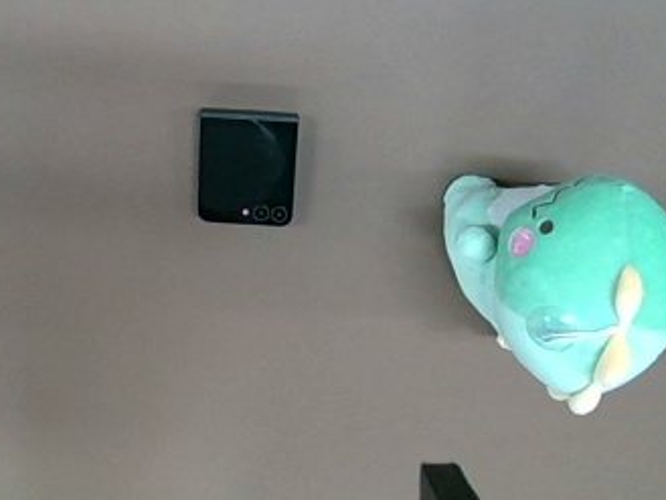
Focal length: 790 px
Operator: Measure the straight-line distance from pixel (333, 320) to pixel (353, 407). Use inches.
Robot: 3.1 in
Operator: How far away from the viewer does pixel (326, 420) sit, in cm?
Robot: 65.2 cm
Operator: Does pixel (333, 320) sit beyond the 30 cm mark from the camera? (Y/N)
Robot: Y
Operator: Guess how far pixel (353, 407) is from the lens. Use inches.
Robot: 25.5 in
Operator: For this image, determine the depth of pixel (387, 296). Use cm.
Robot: 61.5 cm
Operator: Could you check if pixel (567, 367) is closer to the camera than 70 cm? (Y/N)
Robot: Y
